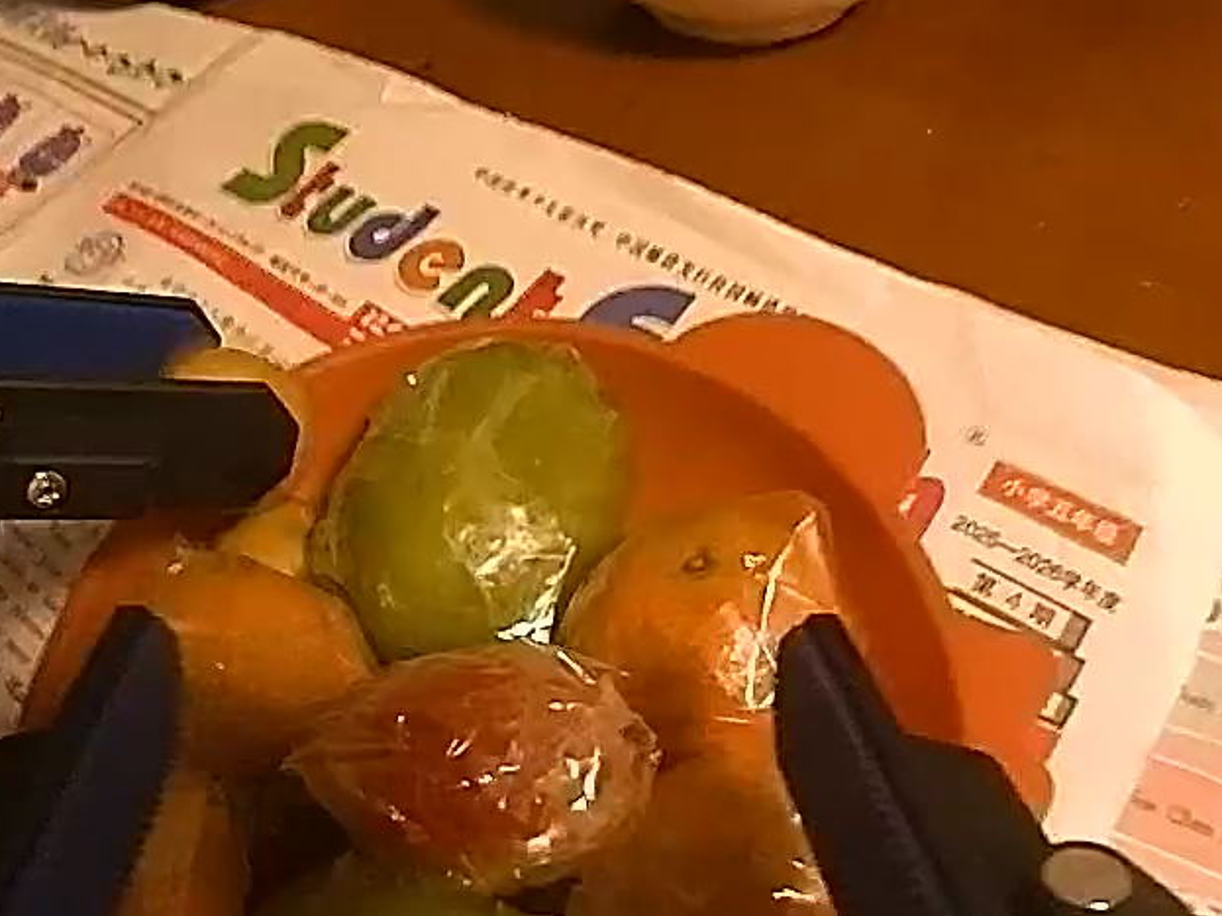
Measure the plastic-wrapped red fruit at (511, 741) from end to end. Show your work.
Real size ≈ 3.2 cm
Edges: (372, 853), (598, 672)
Size in the image = sqrt((598 - 372)^2 + (853 - 672)^2) = 290 px
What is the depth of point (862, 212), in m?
0.26
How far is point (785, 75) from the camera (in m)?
0.30
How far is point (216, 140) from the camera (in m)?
0.30
